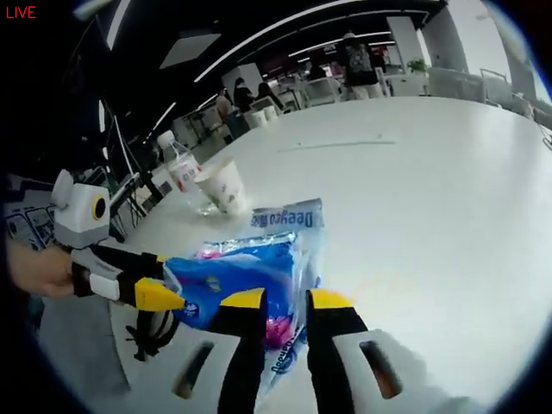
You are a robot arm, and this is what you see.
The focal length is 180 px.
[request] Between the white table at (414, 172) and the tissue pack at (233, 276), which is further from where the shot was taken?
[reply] white table
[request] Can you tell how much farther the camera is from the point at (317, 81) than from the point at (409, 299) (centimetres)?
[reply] 196.6
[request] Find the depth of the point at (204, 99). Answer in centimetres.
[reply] 444.5
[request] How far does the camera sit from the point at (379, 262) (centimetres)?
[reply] 14.0
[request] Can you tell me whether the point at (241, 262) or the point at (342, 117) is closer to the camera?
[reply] point at (241, 262)
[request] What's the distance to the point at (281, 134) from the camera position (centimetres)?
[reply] 60.4
